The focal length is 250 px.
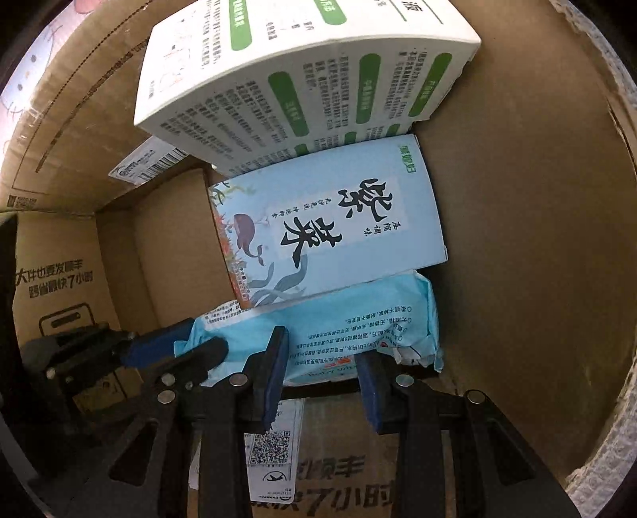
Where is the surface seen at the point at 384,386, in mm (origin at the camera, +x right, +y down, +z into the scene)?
(25, 44, 81)

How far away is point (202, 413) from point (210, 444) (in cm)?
1.9

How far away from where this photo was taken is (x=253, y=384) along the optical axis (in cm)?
8.2

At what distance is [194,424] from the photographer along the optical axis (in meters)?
0.06

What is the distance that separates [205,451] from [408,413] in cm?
6.3

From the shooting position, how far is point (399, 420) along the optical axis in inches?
2.61

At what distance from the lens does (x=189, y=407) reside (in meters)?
0.07

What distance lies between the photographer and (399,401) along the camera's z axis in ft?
0.24

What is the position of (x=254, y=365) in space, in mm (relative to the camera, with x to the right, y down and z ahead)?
(-27, 42, 95)

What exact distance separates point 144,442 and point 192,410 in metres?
0.02

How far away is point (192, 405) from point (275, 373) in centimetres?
3.8

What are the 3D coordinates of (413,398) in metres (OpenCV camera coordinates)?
(0.033, 0.046, 0.072)

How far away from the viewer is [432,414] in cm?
6.3

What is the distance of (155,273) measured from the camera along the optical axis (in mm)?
200

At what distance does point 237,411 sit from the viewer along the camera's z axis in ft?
0.22

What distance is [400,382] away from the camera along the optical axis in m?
0.08
